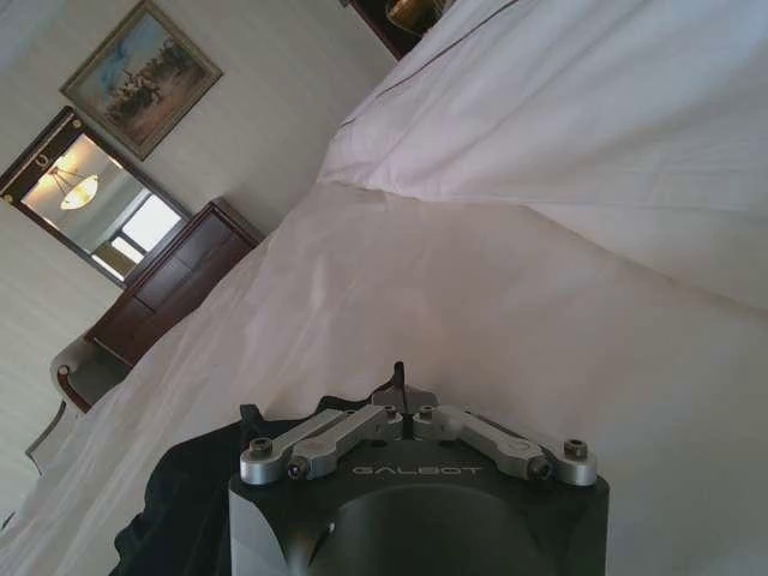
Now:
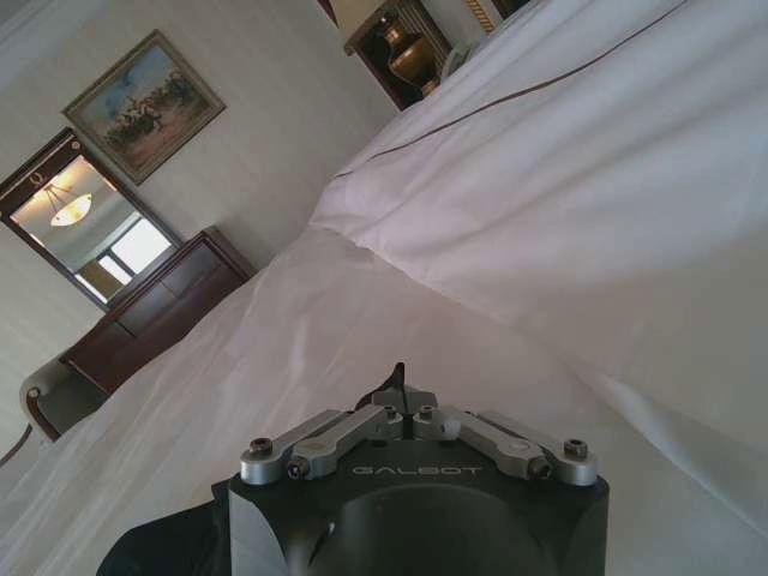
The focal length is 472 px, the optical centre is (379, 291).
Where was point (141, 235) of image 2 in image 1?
[149, 214]
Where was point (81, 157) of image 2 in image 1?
[83, 136]
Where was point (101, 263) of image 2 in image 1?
[114, 244]
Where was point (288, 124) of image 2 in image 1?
[287, 87]
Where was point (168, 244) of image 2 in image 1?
[178, 218]
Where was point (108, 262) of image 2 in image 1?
[121, 243]
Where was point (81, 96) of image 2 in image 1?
[76, 73]
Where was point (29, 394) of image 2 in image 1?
[59, 371]
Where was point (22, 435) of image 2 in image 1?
[57, 411]
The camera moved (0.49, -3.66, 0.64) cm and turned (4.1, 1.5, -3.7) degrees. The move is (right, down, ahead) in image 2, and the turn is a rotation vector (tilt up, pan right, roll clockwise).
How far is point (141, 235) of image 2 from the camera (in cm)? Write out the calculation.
Same point in image 1: (149, 214)
Lens distortion: small
Corrected for the turn = (149, 214) rotated by (-4.1, -1.5, 3.7) degrees = (140, 232)
Disparity in y = 232 - 235 = -3 px, too small to triangulate
Depth ~ 312.0 cm
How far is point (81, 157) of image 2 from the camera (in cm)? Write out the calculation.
Same point in image 1: (83, 136)
Lens distortion: small
Corrected for the turn = (83, 136) rotated by (-4.1, -1.5, 3.7) degrees = (82, 152)
Disparity in y = 152 - 157 = -5 px, too small to triangulate
Depth ~ 294.2 cm
